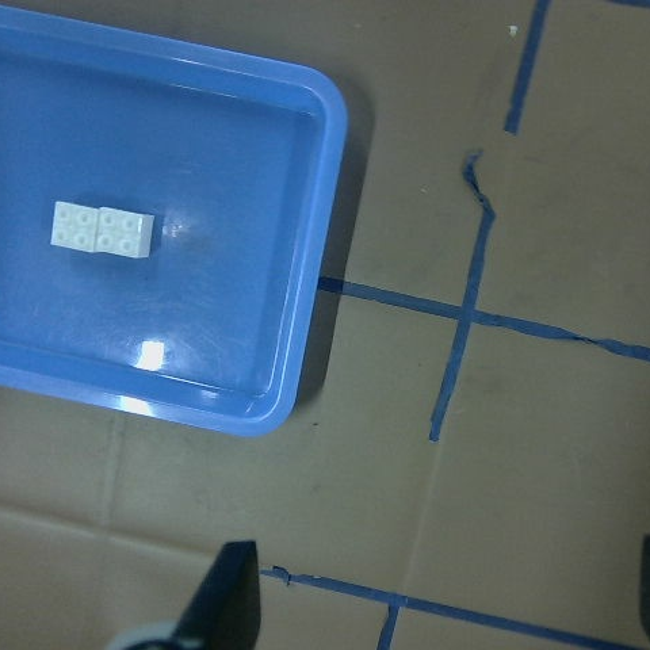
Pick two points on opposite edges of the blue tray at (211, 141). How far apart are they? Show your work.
True size ≈ 26.4 cm
Edges: (89, 403), (161, 38)
Apparent size = √((161 - 89)² + (403 - 38)²) = 372 px
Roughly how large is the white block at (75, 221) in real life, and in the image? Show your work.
True size ≈ 3.2 cm
Edges: (72, 248), (77, 205)
Apparent size = √((77 - 72)² + (248 - 205)²) = 43 px
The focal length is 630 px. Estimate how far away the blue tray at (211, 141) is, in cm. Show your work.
Distance = focal length · true size / apparent size = 630 · 26.4 / 372 = 44.7 cm
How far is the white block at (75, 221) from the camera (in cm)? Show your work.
Distance = focal length · true size / apparent size = 630 · 3.2 / 43 = 46.9 cm
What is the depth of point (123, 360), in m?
0.49
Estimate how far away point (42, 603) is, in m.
0.53
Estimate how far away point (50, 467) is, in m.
0.51
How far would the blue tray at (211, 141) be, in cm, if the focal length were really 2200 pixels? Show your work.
Distance = focal length · true size / apparent size = 2200 · 26.4 / 372 = 156.1 cm
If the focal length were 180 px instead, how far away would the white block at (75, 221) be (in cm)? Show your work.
Distance = focal length · true size / apparent size = 180 · 3.2 / 43 = 13.4 cm
